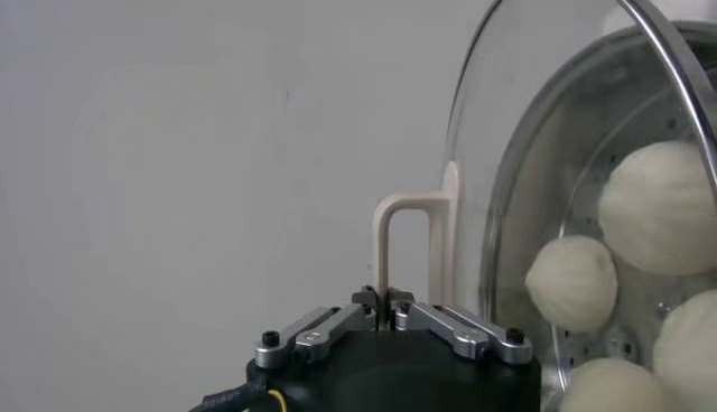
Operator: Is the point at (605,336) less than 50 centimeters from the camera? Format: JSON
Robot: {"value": true}
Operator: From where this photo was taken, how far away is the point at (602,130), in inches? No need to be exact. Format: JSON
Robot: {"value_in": 11}
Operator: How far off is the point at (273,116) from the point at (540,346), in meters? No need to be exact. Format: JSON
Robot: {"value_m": 0.42}
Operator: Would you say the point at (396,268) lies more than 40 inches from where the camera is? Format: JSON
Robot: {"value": false}
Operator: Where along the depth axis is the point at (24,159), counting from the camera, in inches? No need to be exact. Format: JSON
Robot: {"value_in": 20}
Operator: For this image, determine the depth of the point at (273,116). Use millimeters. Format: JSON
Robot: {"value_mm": 507}
